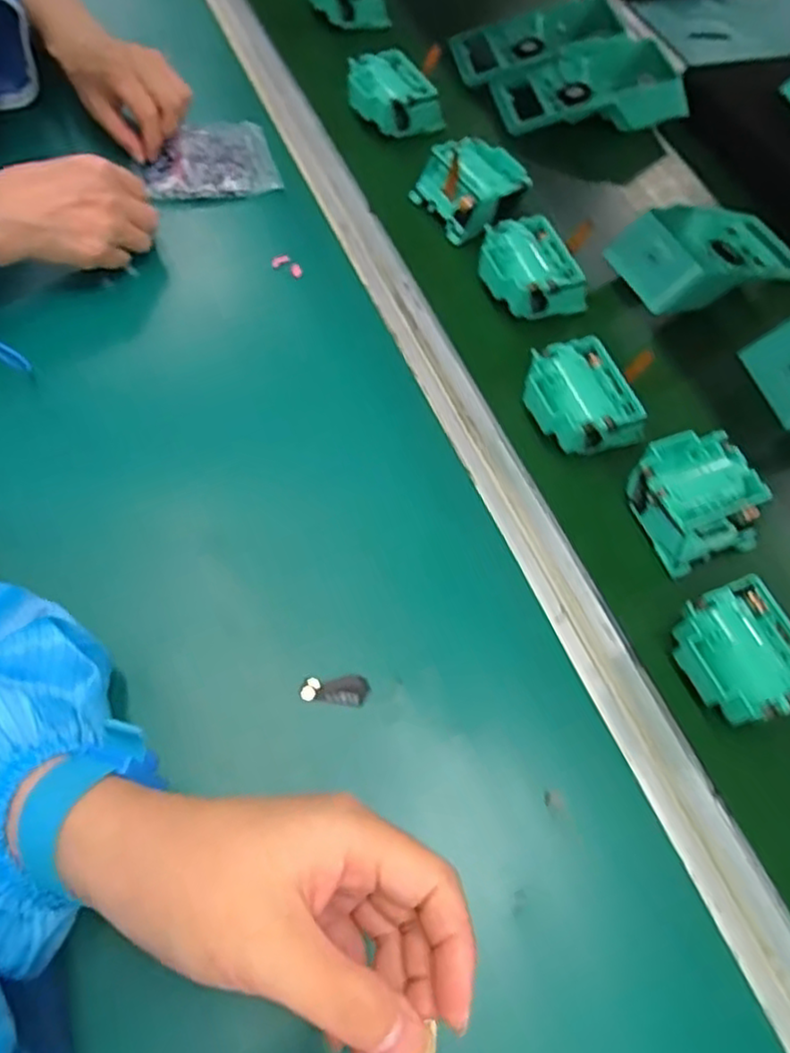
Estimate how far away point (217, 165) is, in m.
0.577
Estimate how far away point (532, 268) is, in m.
0.523
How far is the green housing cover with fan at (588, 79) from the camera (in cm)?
69.1
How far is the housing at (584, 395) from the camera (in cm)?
48.2
